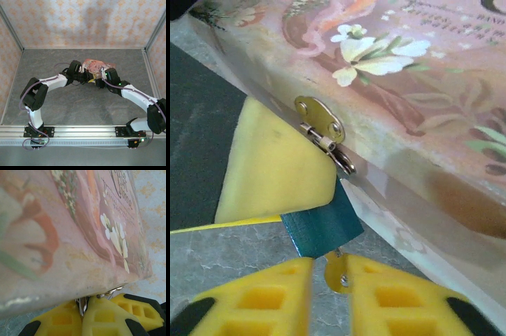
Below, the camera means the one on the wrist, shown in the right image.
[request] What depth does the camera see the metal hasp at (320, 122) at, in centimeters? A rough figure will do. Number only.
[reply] 9
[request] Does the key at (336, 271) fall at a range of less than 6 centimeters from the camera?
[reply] no
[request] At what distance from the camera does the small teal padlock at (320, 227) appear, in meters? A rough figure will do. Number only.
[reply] 0.09
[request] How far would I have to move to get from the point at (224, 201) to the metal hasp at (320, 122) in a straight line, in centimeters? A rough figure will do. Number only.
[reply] 4
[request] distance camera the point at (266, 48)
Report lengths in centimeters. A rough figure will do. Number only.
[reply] 10
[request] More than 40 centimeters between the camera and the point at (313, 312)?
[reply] no
